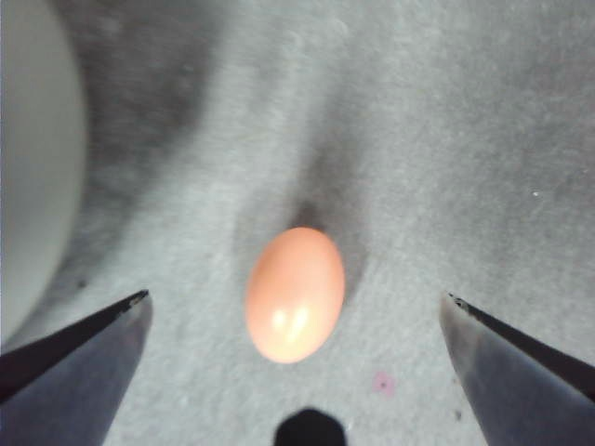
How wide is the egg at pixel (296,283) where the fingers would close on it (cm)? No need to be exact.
4
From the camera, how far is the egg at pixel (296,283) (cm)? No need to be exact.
17
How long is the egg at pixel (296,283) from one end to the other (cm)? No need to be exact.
6
